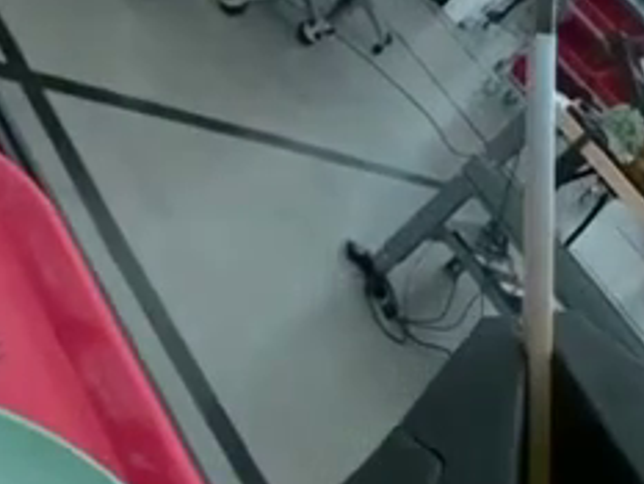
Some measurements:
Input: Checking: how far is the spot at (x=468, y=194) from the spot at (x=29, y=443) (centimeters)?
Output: 255.8 cm.
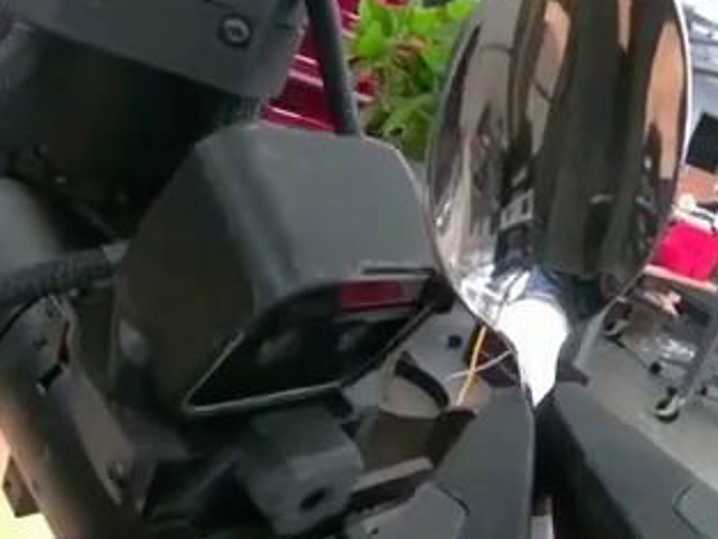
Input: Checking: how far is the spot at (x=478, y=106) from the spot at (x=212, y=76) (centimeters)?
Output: 7.5 cm.
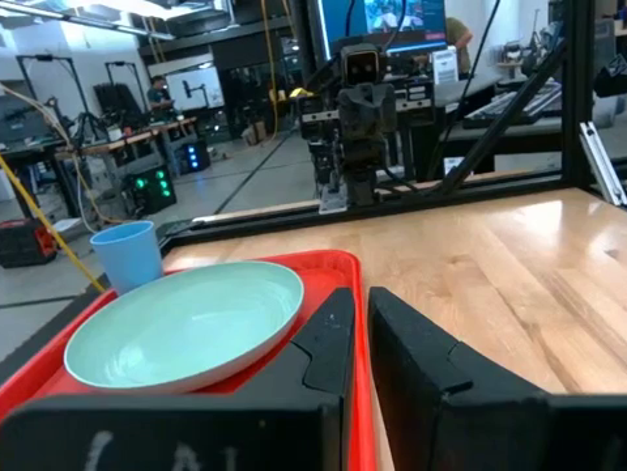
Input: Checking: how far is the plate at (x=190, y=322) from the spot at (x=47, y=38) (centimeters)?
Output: 618.2 cm.
